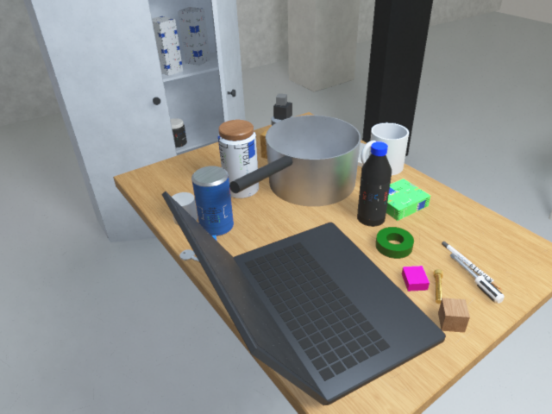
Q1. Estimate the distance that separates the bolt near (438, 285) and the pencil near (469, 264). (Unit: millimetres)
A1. 88 mm

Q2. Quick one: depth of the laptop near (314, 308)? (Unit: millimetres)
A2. 706 mm

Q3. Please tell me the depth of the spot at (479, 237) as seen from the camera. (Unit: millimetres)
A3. 847 mm

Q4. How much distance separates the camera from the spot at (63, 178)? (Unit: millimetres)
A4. 2358 mm

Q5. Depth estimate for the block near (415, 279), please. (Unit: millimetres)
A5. 742 mm

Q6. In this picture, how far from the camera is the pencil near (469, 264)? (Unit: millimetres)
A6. 780 mm

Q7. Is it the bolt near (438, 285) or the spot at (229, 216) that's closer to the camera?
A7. the bolt near (438, 285)

